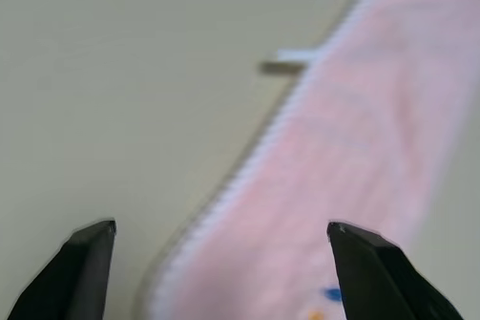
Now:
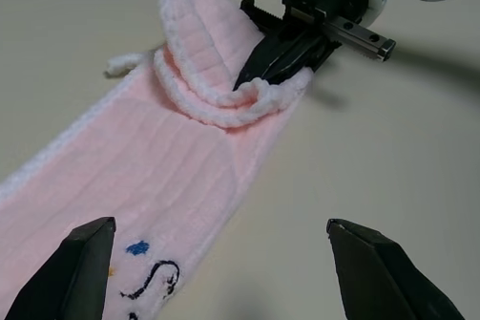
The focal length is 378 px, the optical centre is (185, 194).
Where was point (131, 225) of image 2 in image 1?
[321, 264]
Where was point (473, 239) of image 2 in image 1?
out of view
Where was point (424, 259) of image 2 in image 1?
out of view
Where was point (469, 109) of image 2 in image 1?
out of view
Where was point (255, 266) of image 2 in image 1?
hidden
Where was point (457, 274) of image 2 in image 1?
out of view
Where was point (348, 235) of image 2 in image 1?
on the gripper
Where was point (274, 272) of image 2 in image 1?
hidden
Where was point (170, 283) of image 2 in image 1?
hidden
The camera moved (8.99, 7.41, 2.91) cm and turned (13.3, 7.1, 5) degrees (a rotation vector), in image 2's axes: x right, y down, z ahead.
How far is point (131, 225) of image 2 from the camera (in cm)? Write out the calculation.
Match in image 1: (321, 264)
Lens distortion: small
Without the rotation = (321, 264) rotated by (-13.3, -7.1, -5) degrees = (287, 345)
Shift in x = 287 - 131 = 156 px
Pixels from centre = 287 - 185 = 102 px
Depth = (focal length * move right - pixels from centre * move ahead) / shift = (378 * 8.99 - 102 * 2.91) / 156 = (3398.22 - 296.82) / 156 = 3101.4 / 156 = 19.9 cm
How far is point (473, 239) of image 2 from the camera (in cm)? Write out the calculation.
Match in image 1: out of view, so can't triangulate
Depth ~ 21.7 cm
